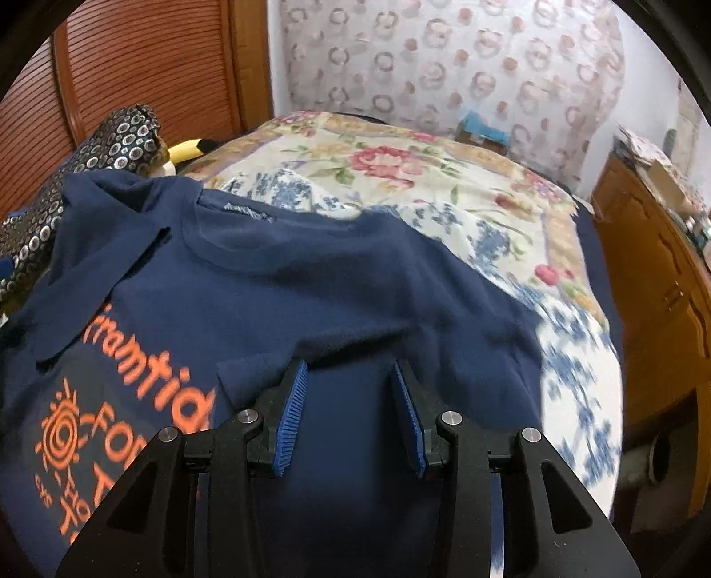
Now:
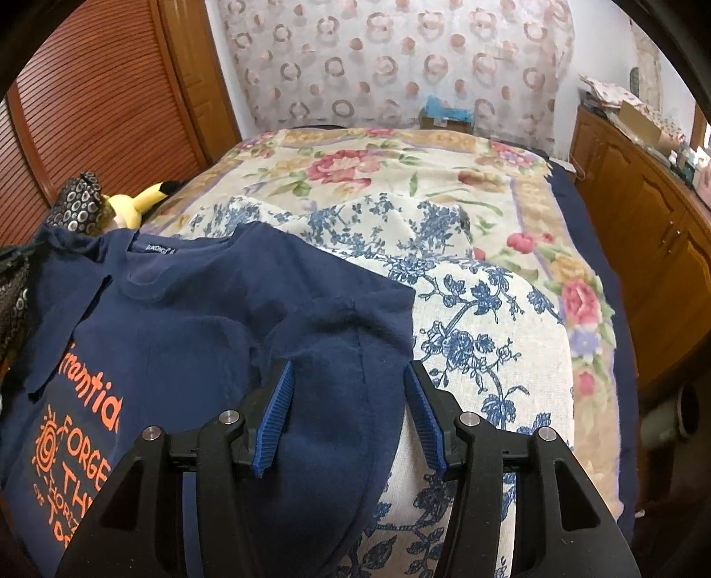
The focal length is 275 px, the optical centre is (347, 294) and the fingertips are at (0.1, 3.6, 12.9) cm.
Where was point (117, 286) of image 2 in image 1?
[184, 245]
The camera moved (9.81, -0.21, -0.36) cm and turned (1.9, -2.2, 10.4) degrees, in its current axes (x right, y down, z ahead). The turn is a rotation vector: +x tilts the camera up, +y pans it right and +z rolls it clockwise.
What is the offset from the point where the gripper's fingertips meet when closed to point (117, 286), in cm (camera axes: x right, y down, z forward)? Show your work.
In image 1: (184, 245)
Lens distortion: too large to triangulate
Depth ≈ 19.7 cm
Right of the camera ≈ -22.3 cm
Down from the camera ≈ -0.7 cm
Offset = (right, down, depth) - fingertips = (-22.3, -0.7, 19.7) - (0.1, 3.6, 12.9) = (-22.4, -4.3, 6.8) cm
Between the fingers? no
